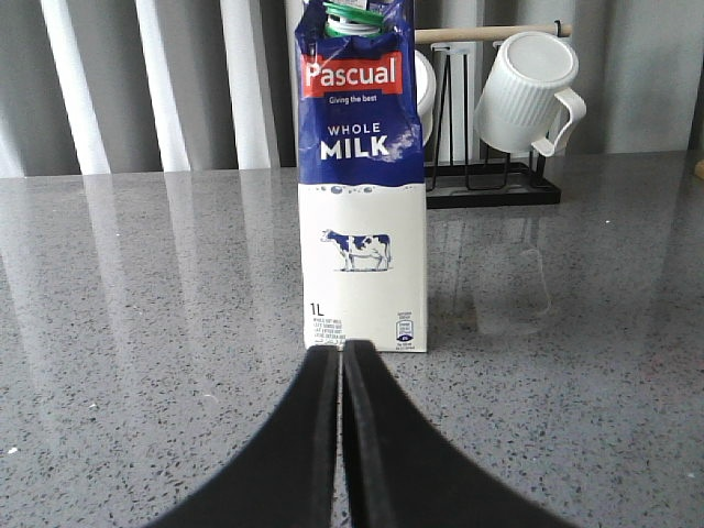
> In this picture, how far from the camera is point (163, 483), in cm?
around 24.5cm
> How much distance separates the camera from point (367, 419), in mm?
around 81mm
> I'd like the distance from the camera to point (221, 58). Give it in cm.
around 76.6cm
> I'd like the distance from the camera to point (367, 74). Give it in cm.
around 27.4cm
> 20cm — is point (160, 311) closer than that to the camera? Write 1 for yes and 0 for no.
0
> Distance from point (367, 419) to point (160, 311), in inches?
around 13.5in
